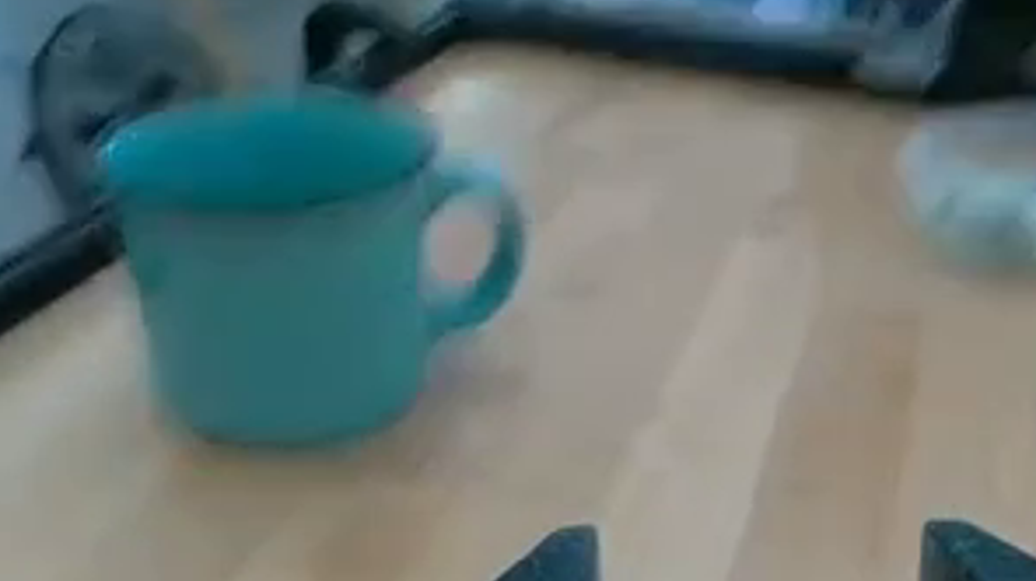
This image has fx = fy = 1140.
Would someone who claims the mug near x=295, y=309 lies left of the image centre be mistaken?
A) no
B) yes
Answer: A) no
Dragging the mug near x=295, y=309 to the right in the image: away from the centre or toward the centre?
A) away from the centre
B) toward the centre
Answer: B) toward the centre
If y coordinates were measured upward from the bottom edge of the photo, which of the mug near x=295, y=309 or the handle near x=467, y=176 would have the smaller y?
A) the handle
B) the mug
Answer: B) the mug
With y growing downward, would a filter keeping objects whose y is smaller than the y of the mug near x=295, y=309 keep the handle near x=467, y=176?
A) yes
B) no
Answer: A) yes
